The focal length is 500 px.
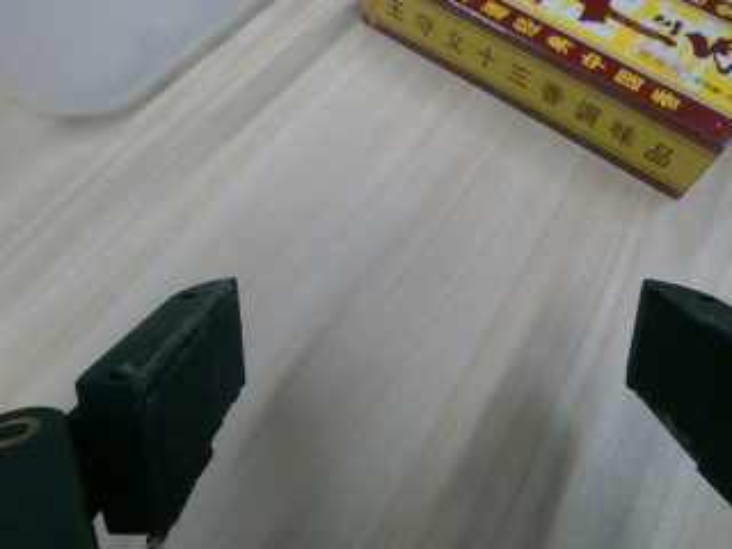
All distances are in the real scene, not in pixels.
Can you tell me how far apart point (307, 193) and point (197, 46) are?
6.7 cm

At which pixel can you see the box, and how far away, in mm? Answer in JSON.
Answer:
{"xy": [582, 69], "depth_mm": 132}

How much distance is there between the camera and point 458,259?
132 millimetres

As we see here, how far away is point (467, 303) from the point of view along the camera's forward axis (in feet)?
0.413

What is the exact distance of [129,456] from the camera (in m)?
0.064

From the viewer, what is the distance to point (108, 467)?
6.5 centimetres

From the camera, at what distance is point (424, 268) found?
13.1 cm

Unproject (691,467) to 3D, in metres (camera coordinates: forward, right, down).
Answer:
(0.107, 0.073, 0.044)

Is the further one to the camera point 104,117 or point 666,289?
point 104,117

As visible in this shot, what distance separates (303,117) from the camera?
6.08 inches

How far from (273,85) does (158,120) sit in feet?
0.120

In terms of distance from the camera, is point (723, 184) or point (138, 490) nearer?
point (138, 490)

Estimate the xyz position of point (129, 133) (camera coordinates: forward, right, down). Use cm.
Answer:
(15.1, -7.0, -4.2)

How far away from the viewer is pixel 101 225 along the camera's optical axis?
137 millimetres

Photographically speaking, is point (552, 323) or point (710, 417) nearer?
point (710, 417)

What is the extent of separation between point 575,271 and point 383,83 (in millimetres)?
85

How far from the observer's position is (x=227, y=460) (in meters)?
0.110
